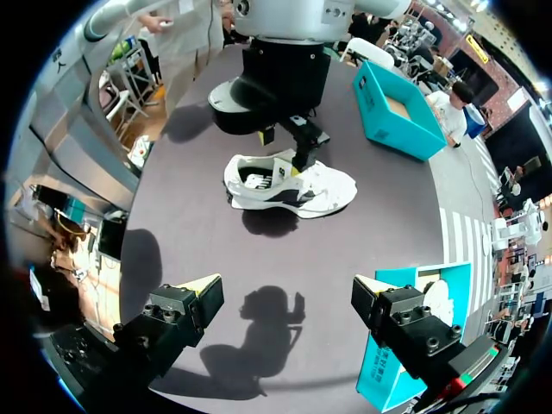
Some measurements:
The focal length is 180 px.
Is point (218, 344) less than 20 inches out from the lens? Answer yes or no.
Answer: yes
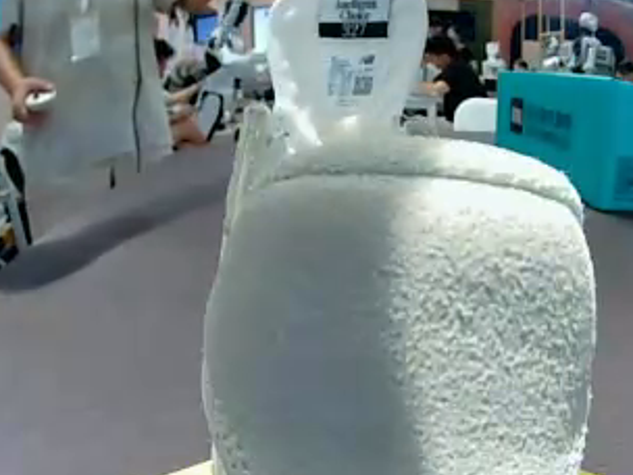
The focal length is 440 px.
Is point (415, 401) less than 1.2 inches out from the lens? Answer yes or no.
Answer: no
